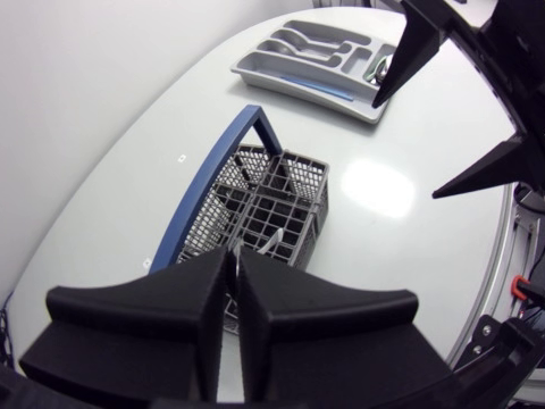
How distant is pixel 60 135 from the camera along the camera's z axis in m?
0.474

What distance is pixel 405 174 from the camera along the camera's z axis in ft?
1.305

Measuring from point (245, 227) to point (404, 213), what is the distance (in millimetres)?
254

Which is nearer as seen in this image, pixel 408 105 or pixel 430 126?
pixel 430 126

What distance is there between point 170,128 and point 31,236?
53.6 cm

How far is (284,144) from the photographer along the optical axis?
477 mm

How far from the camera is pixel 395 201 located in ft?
1.254

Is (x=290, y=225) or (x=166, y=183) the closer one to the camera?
(x=290, y=225)

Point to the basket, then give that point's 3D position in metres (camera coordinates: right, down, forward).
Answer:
(270,210), at (-0.002, 0.007, 0.289)

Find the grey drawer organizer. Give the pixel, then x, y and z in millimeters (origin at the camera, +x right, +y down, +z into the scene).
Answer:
(254, 74), at (-31, -282, 510)

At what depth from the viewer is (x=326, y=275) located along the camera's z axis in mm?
359

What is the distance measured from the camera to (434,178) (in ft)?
1.250

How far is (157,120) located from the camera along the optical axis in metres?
0.608

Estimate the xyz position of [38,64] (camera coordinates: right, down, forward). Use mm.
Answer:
(-520, -315, 331)

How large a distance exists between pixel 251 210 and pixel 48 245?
634 mm

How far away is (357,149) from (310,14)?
618 millimetres

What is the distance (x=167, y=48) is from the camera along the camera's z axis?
0.610 metres

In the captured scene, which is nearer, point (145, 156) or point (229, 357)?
point (229, 357)

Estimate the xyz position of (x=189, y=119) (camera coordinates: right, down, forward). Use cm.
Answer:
(-19.8, -20.5, 57.4)
